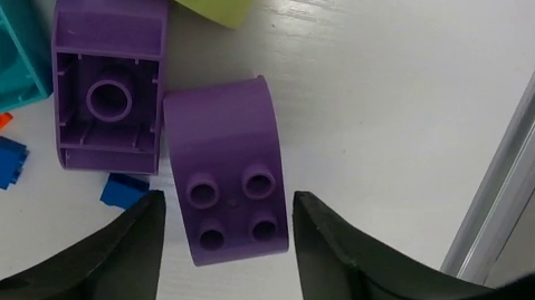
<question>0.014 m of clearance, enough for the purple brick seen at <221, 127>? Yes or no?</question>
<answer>no</answer>
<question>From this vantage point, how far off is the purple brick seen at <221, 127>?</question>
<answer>127 mm</answer>
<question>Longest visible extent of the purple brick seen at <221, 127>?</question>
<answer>55 mm</answer>
